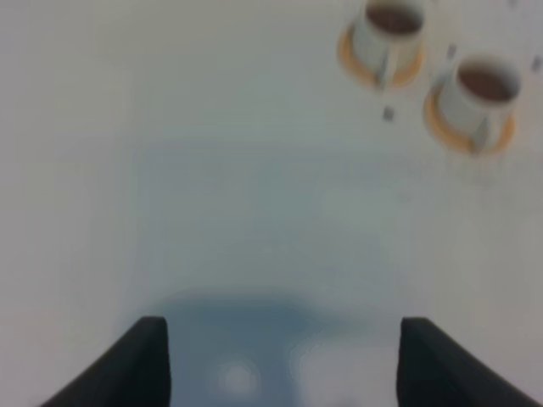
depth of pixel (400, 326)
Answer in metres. 0.35 metres
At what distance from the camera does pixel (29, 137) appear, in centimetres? 40 centimetres
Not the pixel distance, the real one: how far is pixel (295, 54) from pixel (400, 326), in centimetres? 25 centimetres
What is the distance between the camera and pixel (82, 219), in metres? 0.37 metres
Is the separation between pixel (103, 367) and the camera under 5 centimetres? no
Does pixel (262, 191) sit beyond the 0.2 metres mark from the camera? yes
